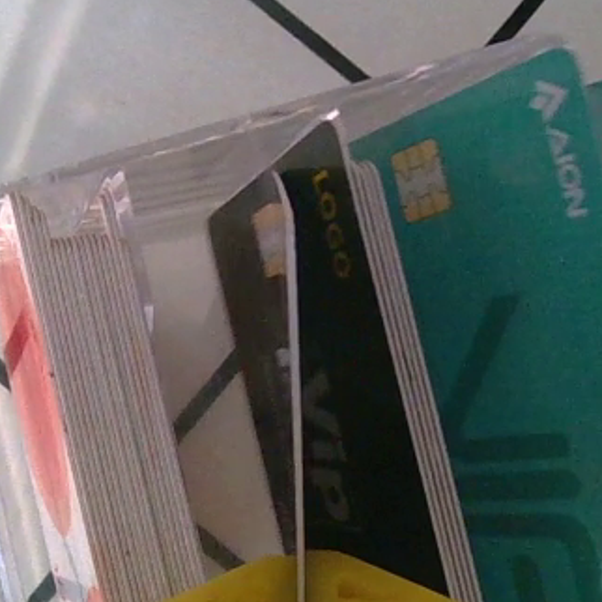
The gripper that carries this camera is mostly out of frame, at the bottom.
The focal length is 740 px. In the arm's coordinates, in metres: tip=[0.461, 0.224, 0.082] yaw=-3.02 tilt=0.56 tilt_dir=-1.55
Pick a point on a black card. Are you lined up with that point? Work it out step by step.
Black card: pixel (329, 408)
Spot straight below the gripper: (276, 512)
Gap right in the image ≈ 0.006 m
Gap up in the image ≈ 0.023 m
Image right, in the arm's axes = (cos(yaw), sin(yaw)) = (cos(-3.02), sin(-3.02)) = (-0.993, -0.121)
Image up, in the arm's axes = (-sin(yaw), cos(yaw)) = (0.121, -0.993)
Move = gap right · image right + gap up · image up = 0.006 · (-0.993, -0.121) + 0.023 · (0.121, -0.993) = (-0.003, -0.024) m
Target = tip + move = (0.461, 0.224) + (-0.003, -0.024) = (0.458, 0.200) m
Distance to move = √((-0.003)² + (-0.024)²) = 0.024 m
Lined up (within 0.02 m)? 0.024 ≥ 0.02, so no
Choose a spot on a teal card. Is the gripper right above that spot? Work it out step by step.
Teal card: pixel (526, 352)
Spot straight below the gripper: (276, 512)
Gap right in the image ≈ 0.032 m
Gap up in the image ≈ 0.030 m
Image right, in the arm's axes = (cos(yaw), sin(yaw)) = (cos(-3.02), sin(-3.02)) = (-0.993, -0.121)
Image up, in the arm's axes = (-sin(yaw), cos(yaw)) = (0.121, -0.993)
Move = gap right · image right + gap up · image up = 0.032 · (-0.993, -0.121) + 0.030 · (0.121, -0.993) = (-0.028, -0.034) m
Target = tip + move = (0.461, 0.224) + (-0.028, -0.034) = (0.433, 0.190) m
Distance to move = √((-0.028)² + (-0.034)²) = 0.044 m
Lined up (within 0.02 m)? 0.044 ≥ 0.02, so no
